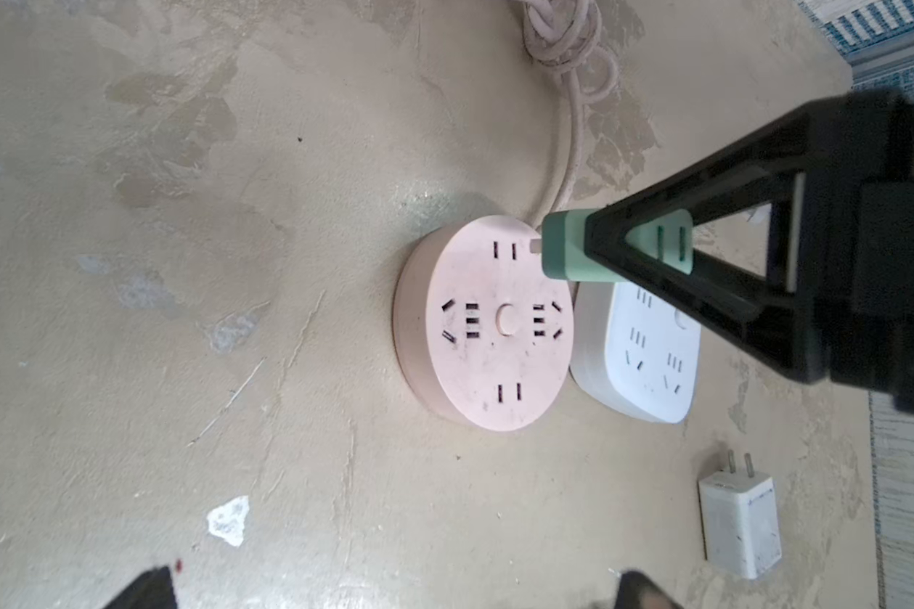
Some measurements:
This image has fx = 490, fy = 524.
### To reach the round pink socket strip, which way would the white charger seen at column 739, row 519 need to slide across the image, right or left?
left

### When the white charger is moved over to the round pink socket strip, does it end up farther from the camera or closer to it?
closer

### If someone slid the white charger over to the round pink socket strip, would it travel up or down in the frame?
up

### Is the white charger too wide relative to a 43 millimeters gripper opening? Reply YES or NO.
YES

